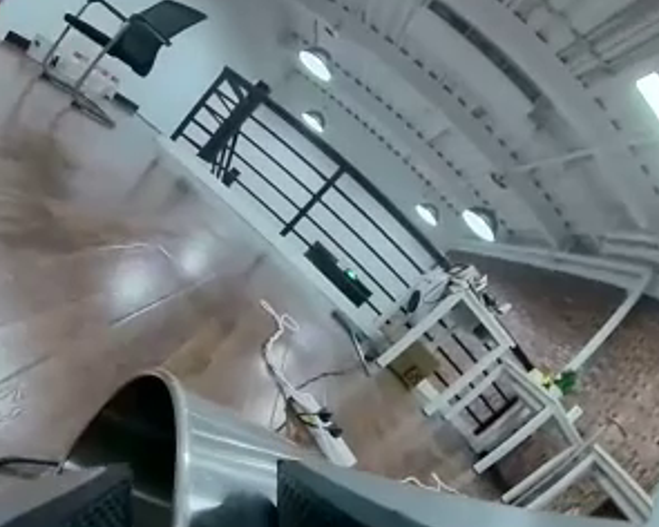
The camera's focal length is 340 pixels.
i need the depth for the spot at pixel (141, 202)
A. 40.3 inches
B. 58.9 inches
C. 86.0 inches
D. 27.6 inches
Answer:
A
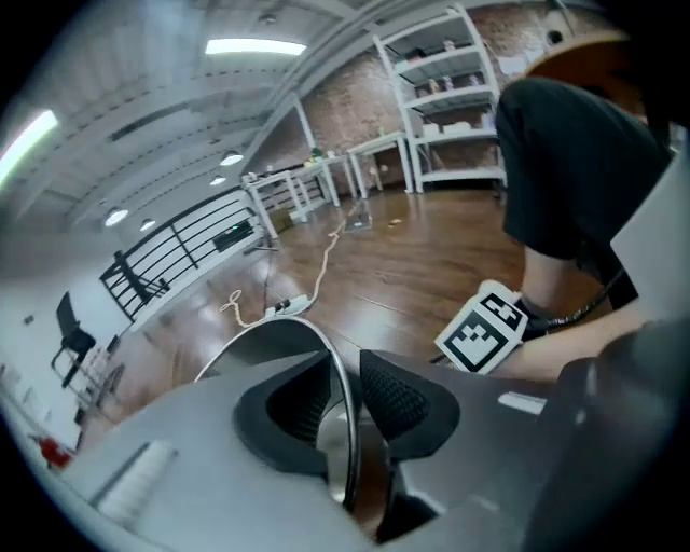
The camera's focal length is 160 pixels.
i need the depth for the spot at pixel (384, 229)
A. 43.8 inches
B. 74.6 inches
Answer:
A
